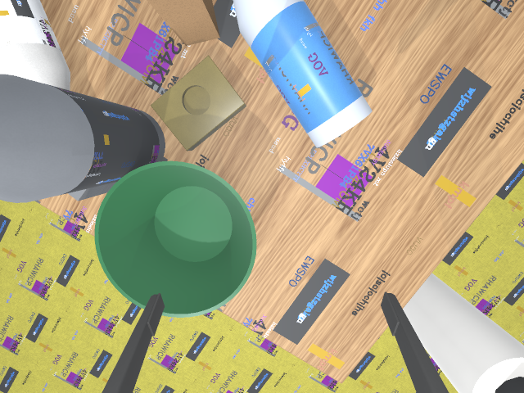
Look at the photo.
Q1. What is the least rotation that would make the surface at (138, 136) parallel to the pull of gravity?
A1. around 0 deg

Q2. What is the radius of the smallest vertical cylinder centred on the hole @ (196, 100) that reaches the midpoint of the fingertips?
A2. around 12 centimeters

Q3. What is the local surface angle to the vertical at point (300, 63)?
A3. around 76 deg

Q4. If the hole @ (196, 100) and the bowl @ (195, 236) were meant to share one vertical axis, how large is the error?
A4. around 12 centimeters

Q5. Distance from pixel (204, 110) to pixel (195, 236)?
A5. around 12 centimeters

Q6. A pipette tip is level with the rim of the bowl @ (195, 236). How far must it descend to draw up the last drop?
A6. around 5 centimeters

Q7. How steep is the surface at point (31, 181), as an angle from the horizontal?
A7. around 63 deg

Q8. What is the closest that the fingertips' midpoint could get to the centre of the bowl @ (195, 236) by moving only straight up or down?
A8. around 8 centimeters

